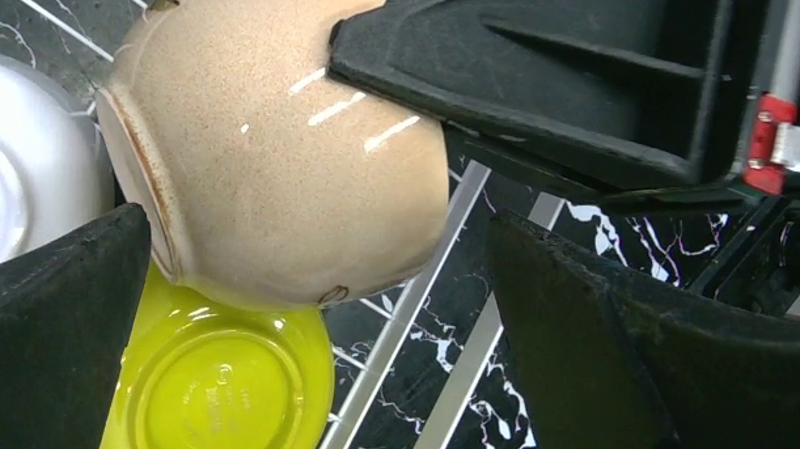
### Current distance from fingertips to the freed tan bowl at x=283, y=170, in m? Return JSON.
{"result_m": 0.028}

